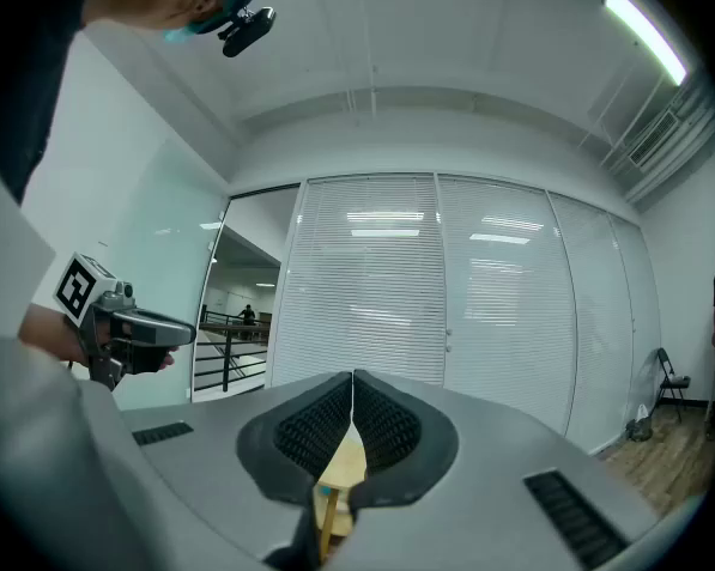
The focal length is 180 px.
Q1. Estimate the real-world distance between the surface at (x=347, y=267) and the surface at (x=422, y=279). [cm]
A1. 45.5

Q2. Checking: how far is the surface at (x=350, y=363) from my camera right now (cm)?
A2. 98.1

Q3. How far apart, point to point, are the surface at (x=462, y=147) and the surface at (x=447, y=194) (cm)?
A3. 56.7

